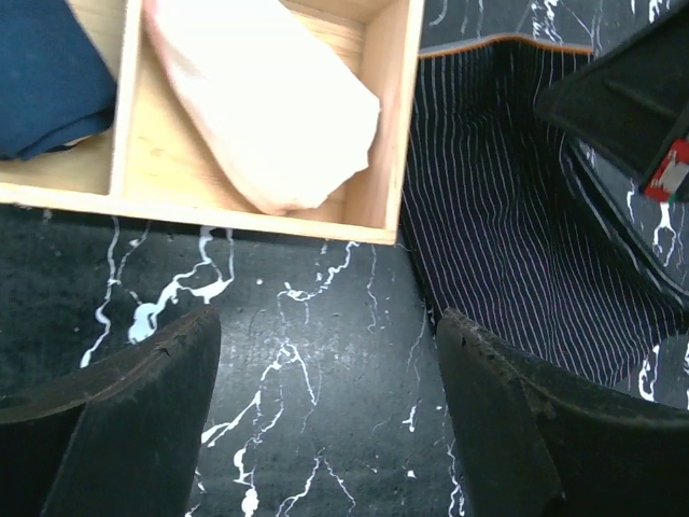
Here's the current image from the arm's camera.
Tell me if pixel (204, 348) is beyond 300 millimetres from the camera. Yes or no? no
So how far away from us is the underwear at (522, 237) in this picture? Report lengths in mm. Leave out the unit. 297
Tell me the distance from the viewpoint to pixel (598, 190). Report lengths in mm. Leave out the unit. 312
